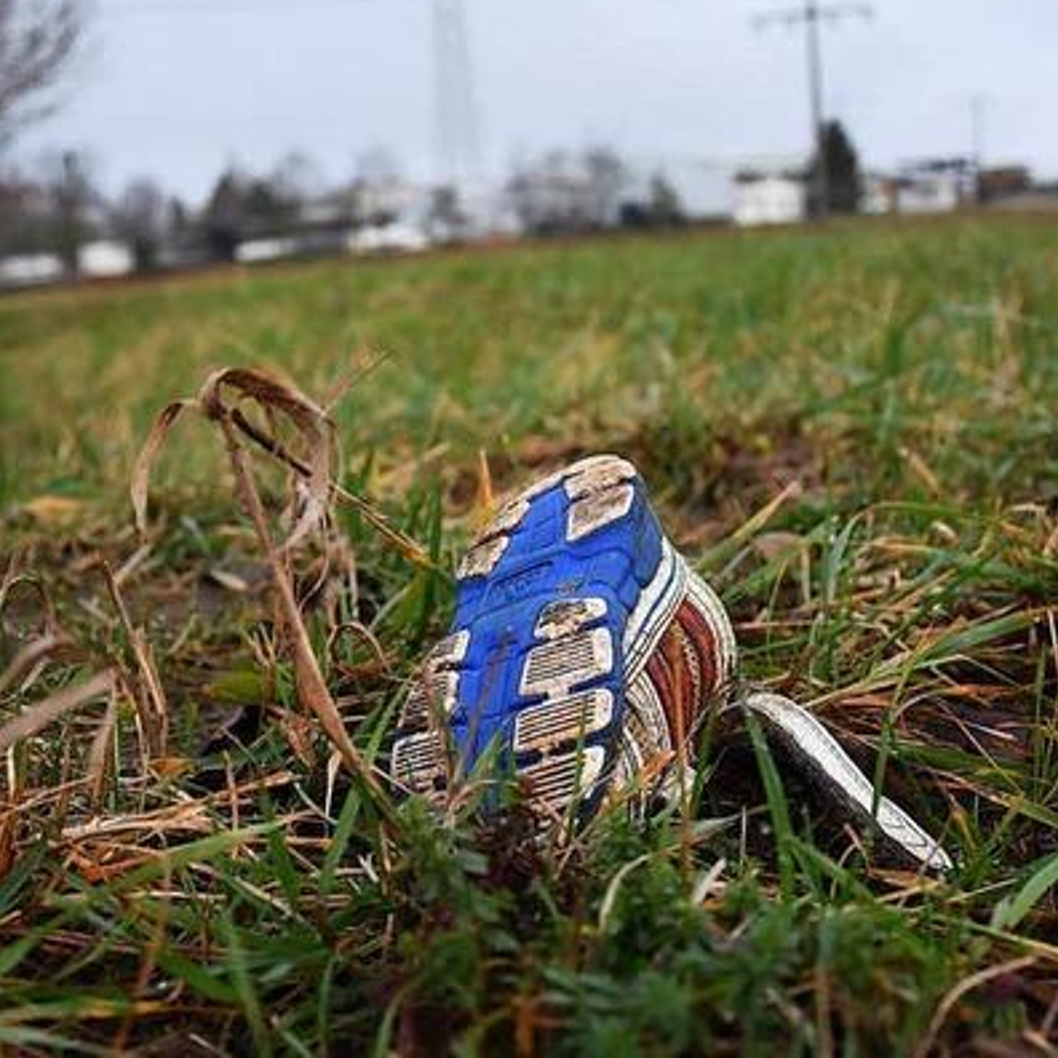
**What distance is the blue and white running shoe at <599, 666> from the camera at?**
25.9 in

